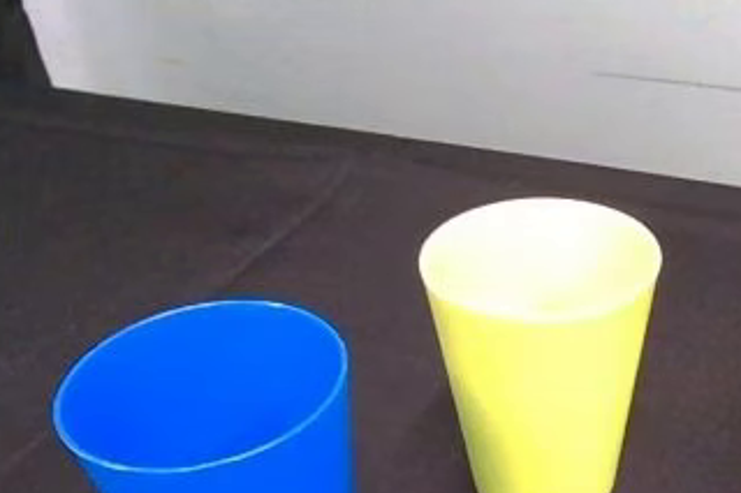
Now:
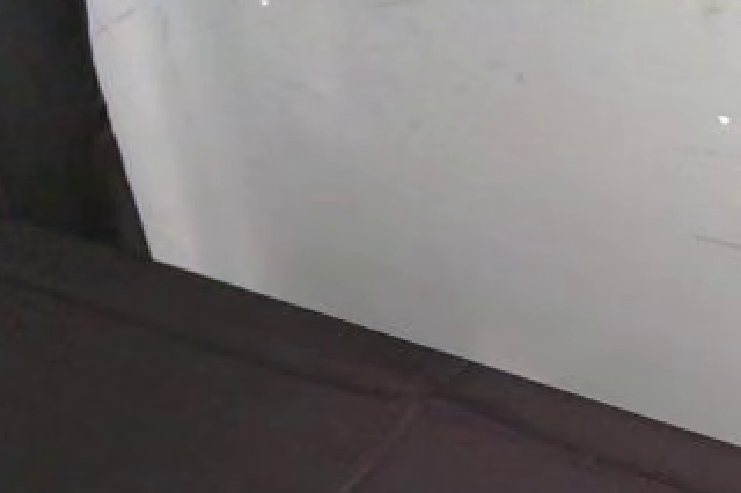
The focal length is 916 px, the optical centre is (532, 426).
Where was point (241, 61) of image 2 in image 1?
out of view
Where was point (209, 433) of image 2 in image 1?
[161, 196]
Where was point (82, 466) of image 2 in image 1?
[41, 224]
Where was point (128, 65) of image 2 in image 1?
out of view
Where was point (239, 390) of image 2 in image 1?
[184, 166]
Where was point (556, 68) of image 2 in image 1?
out of view
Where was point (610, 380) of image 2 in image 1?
hidden
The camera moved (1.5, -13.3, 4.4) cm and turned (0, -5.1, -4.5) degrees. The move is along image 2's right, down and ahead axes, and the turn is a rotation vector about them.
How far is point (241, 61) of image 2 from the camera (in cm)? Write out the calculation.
Same point in image 1: out of view, so can't triangulate
Estimated depth ≈ 79.7 cm
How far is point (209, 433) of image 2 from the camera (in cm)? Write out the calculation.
Same point in image 1: (161, 196)
Lens distortion: small
Corrected for the turn = (161, 196) rotated by (0, 5.1, 4.5) degrees = (271, 179)
Parallax in y = 179 - 433 = -254 px
Pixels from centre = 179 - 426 = -247 px
Depth = (focal length * move down - pixels from centre * move ahead) / parallax = (916 * (-13.3) - (-247) * 4.4) / (-254) = (-12182.8 - (-1086.8)) / (-254) = -11096 / (-254) = 43.7 cm
